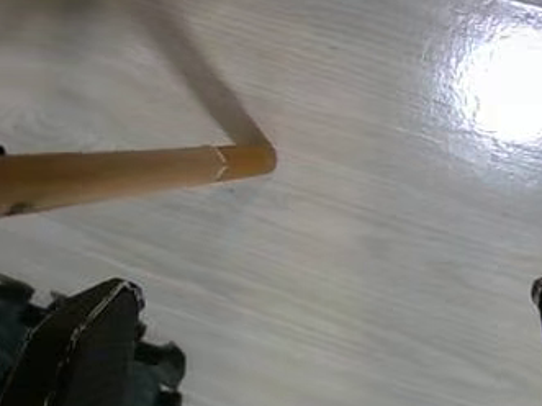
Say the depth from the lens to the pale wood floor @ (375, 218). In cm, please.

approximately 51.6 cm

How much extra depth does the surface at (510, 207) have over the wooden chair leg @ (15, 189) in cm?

approximately 19.8 cm

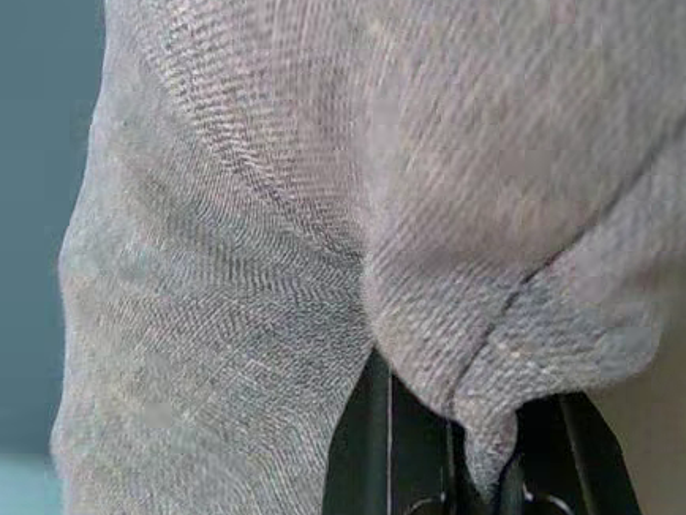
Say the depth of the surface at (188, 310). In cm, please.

approximately 10.7 cm

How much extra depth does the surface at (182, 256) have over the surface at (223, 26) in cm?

approximately 3.2 cm

